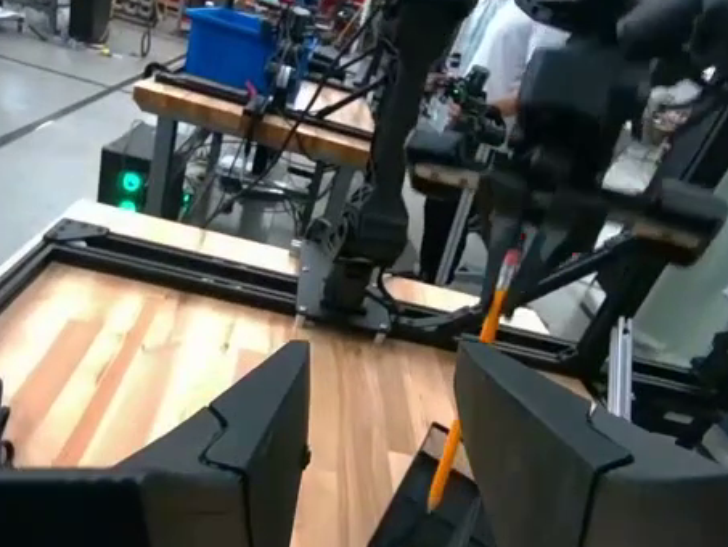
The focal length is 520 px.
### Of the spot at (460, 504) and the spot at (368, 182), which is a longer way from the camera?
A. the spot at (368, 182) B. the spot at (460, 504)
A. the spot at (368, 182)

### depth from camera for the spot at (359, 415)
A. 54.2 cm B. 34.2 cm C. 85.9 cm D. 21.6 cm
A. 54.2 cm

### How far away from the viewer does the spot at (553, 470) sit?
A. 6.9 cm B. 2.4 cm C. 4.0 cm D. 11.8 cm
A. 6.9 cm

